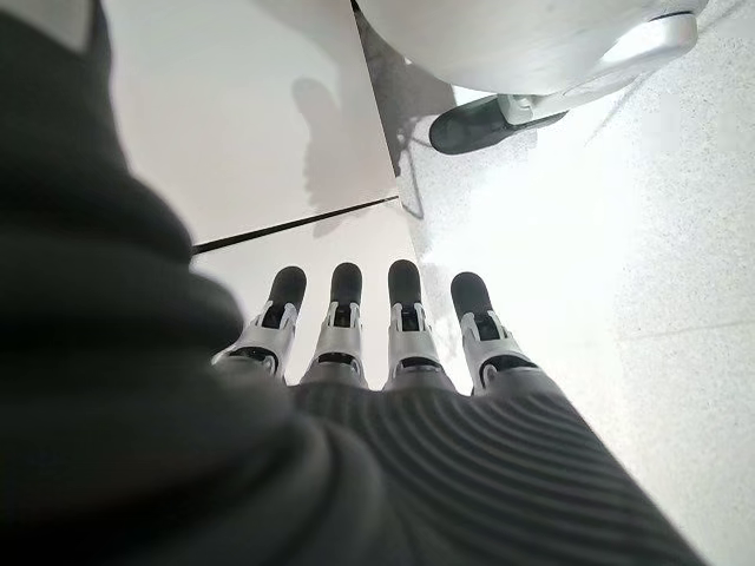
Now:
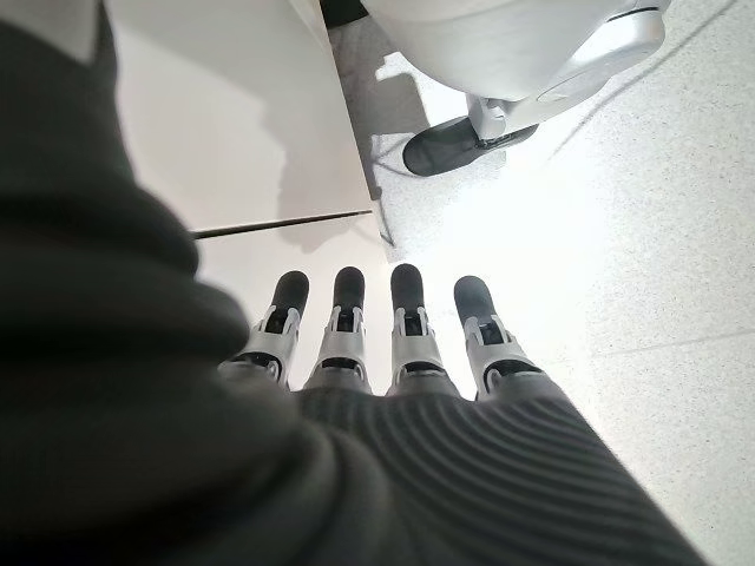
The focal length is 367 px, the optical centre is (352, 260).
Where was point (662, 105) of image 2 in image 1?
[704, 81]
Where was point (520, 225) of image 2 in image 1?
[549, 208]
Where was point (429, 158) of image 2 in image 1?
[457, 137]
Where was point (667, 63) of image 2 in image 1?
[710, 36]
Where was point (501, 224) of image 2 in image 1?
[529, 207]
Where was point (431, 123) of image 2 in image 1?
[458, 102]
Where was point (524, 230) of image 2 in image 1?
[553, 213]
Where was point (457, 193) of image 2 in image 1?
[484, 176]
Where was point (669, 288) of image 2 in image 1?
[703, 271]
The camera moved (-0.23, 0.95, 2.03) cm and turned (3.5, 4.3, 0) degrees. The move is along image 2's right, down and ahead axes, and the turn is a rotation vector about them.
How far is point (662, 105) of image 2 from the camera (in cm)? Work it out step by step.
Match in image 1: (704, 81)
Lens distortion: too large to triangulate
Depth by eye ~ 47.0 cm
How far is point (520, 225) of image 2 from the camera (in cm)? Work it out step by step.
Match in image 1: (549, 208)
Lens distortion: small
Corrected for the turn = (549, 208) rotated by (-3.5, -4.3, 0) degrees = (514, 232)
Disparity in y = 232 - 225 = 7 px, too small to triangulate
Depth by eye ~ 53.8 cm
